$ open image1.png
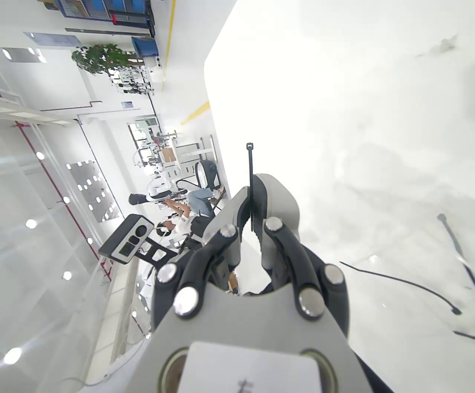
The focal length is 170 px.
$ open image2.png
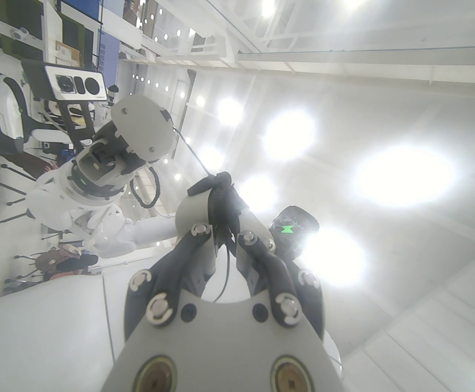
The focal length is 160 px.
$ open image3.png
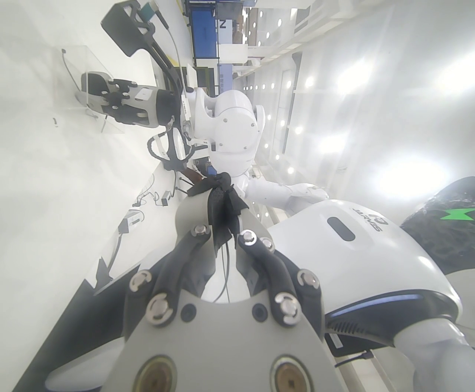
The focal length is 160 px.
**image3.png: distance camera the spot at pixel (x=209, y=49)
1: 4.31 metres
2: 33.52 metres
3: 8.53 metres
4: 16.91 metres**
1: 4.31 metres

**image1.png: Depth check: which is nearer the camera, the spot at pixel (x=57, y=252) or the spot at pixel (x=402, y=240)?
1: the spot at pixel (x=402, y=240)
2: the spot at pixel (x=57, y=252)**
1: the spot at pixel (x=402, y=240)

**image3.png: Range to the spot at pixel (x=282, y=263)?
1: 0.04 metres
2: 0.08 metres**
2: 0.08 metres

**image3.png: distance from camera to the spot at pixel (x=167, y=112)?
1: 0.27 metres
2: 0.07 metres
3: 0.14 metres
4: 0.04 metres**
1: 0.27 metres

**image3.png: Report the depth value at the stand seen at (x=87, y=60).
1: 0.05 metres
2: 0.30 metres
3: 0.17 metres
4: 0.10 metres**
2: 0.30 metres

